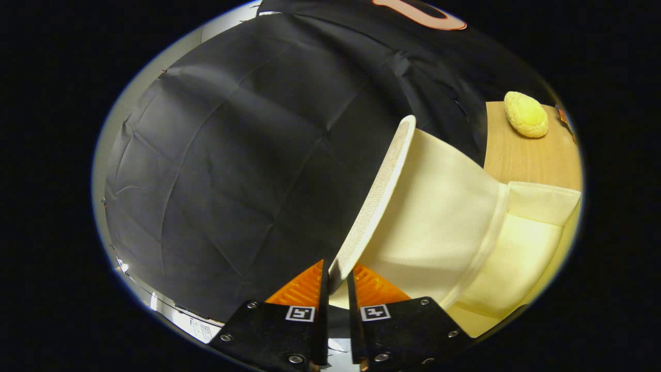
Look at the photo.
Report the depth value at the spot at (257, 79). Roughly is fine.
Answer: Approximately 412 mm.
Does the gap between the lens and the spot at (357, 127) exceed 1000 mm? (Y/N)
Answer: N.
What's the distance from my viewpoint to the spot at (359, 156)? Roughly is fine.
Answer: Approximately 584 mm.
Distance of the spot at (335, 187) from the lens? Roughly is fine.
Answer: Approximately 570 mm.
distance from camera to the spot at (321, 210)? Roughly is fine.
Answer: Approximately 563 mm.
Straight-line distance, the spot at (335, 187) to the spot at (217, 197)? Roughly is fine.
Answer: Approximately 396 mm.
Say whether the spot at (203, 221) is located less than 200 mm from the camera that shot this. (Y/N)
Answer: N.
Give me the direct distance from the spot at (203, 221) to the spot at (359, 156). Roughly is fine.
Answer: Approximately 602 mm.
